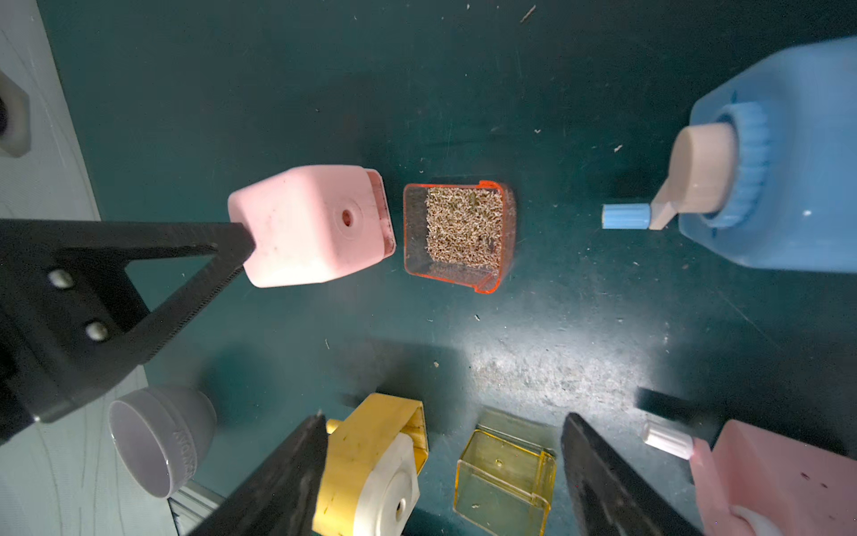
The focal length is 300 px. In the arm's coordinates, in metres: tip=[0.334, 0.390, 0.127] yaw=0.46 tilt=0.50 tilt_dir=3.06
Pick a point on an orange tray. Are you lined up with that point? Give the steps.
Orange tray: pixel (459, 232)
Where the gripper would land: (507, 313)
Gap right in the picture ≈ -0.030 m
Gap up in the picture ≈ 0.050 m
Picture right, in the arm's axes = (cos(yaw), sin(yaw)) = (cos(0.46), sin(0.46)) = (0.896, 0.444)
Picture up, in the arm's axes = (-sin(yaw), cos(yaw)) = (-0.444, 0.896)
Move = gap right × picture right + gap up × picture up = -0.030 × (0.896, 0.444) + 0.050 × (-0.444, 0.896) = (-0.049, 0.031) m
Goal = tip + move = (0.334, 0.390) + (-0.049, 0.031) = (0.285, 0.421) m
Distance to move = √((-0.049)² + 0.031²) = 0.058 m
Lined up (within 0.02 m)? 0.058 ≥ 0.02, so no
